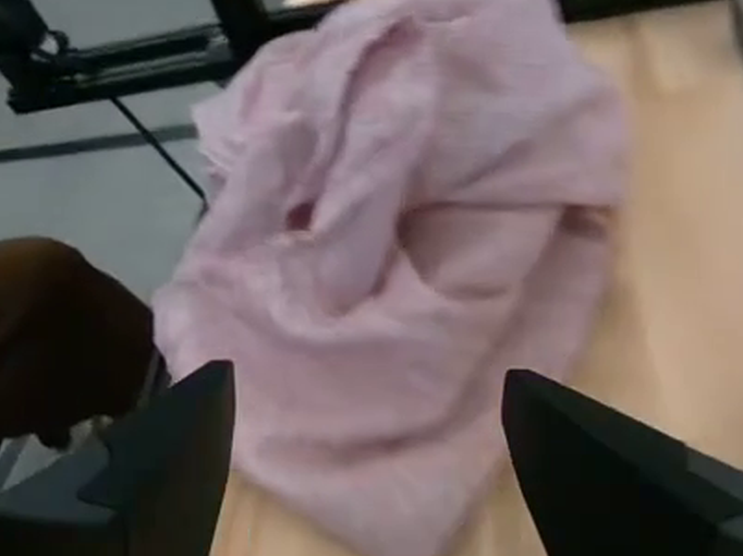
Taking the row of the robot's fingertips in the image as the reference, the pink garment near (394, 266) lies above it.
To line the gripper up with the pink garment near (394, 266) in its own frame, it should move 3.0 centimeters right and 4.5 centimeters down.
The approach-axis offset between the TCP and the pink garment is 20.5 centimeters.
